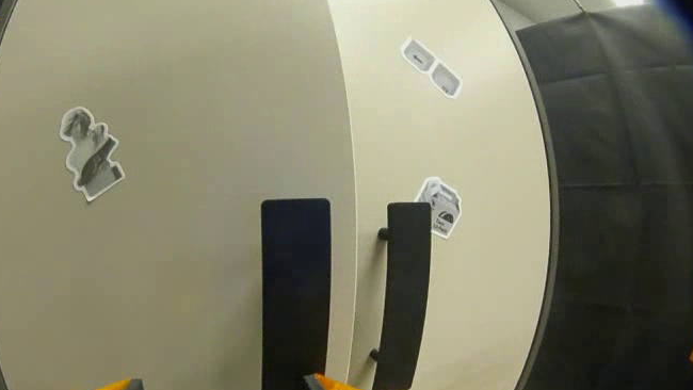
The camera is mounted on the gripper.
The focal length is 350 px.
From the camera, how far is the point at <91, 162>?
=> Close to 15.6 cm.
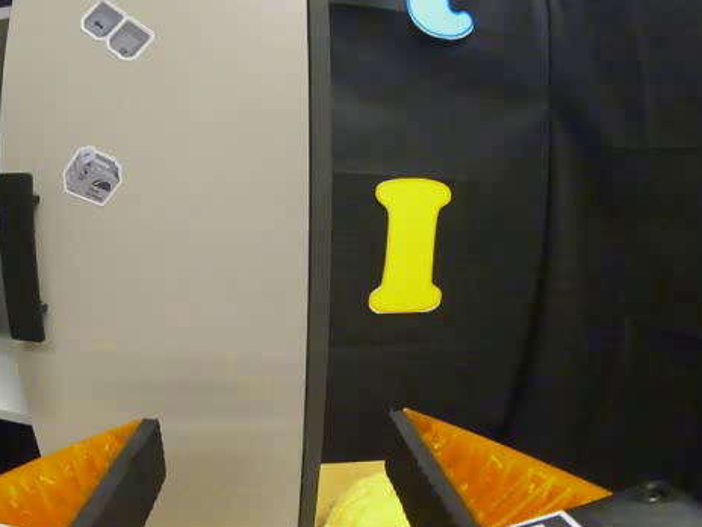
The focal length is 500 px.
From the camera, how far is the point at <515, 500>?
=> Close to 9.6 cm.
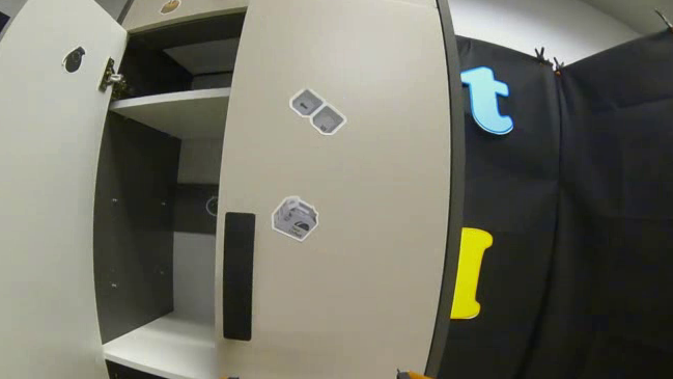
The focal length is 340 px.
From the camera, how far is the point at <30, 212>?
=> Close to 27.1 cm.
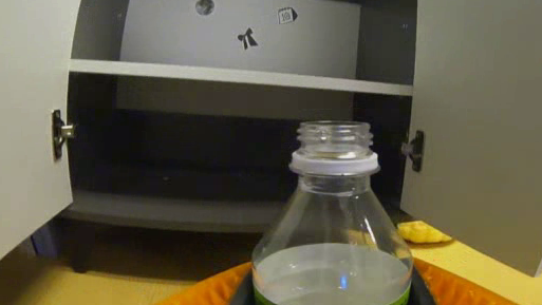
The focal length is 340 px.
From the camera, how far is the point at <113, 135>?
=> Close to 61.5 cm.
